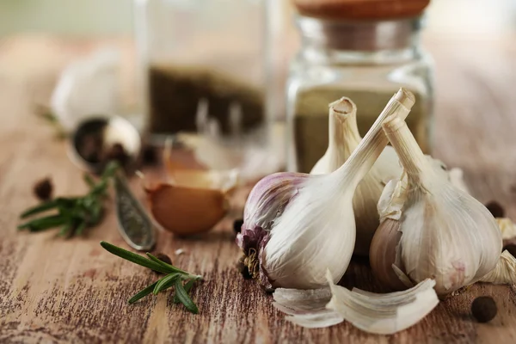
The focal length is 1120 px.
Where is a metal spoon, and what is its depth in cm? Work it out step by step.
Position in the image: (90, 162)
Opposite edges: (92, 118), (147, 248)
Size in pixels = √((147 - 92)² + (248 - 118)²) = 141 px
True size ≈ 7.9 cm
Distance = focal length × true size / size in pixels = 1120 × 7.9 / 141 = 62.8 cm
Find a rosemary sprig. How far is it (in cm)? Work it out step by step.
Position in the image: (164, 281)
Opposite edges: (101, 242), (198, 309)
Size in pixels = √((198 - 101)² + (309 - 242)²) = 118 px
True size ≈ 4.8 cm
Distance = focal length × true size / size in pixels = 1120 × 4.8 / 118 = 45.6 cm
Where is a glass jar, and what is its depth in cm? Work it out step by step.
Position in the image: (353, 77)
Opposite edges: (288, 117), (419, 43)
Size in pixels = √((419 - 288)² + (117 - 43)²) = 150 px
True size ≈ 7.3 cm
Distance = focal length × true size / size in pixels = 1120 × 7.3 / 150 = 54.5 cm
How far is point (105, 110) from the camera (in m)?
0.678
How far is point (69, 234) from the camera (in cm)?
53.0
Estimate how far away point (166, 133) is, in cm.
65.9
